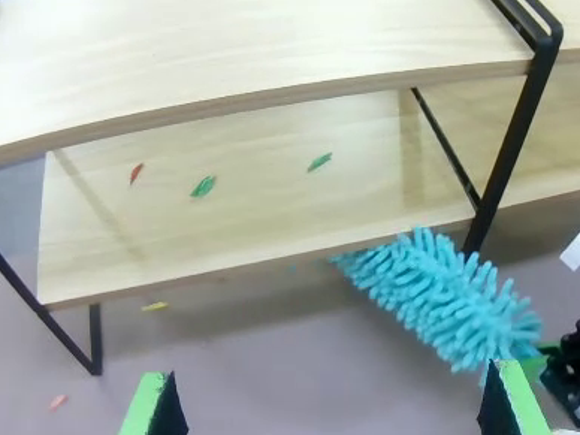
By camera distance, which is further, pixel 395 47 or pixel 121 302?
pixel 121 302

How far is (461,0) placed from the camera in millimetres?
368

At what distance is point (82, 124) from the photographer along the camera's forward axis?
0.299 m

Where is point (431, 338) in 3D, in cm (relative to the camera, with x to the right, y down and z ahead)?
(12.2, 10.5, 45.0)

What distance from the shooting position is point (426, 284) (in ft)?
1.492

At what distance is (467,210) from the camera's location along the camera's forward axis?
0.477 meters

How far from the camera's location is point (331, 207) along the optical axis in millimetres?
484

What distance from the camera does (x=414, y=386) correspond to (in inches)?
21.37

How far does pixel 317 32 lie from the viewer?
0.343 m

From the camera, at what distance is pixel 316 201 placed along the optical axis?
48.7 centimetres

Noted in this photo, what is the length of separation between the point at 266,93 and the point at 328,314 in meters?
0.342

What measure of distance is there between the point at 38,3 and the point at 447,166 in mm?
399

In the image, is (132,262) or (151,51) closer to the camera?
(151,51)

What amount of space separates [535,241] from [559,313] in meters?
0.103

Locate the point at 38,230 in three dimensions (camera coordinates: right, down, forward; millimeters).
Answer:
(-876, 41, 1750)

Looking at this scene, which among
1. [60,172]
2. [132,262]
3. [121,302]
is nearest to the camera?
[132,262]

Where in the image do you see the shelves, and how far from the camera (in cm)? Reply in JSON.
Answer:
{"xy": [260, 26], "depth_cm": 34.8}

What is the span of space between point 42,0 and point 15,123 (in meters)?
0.154
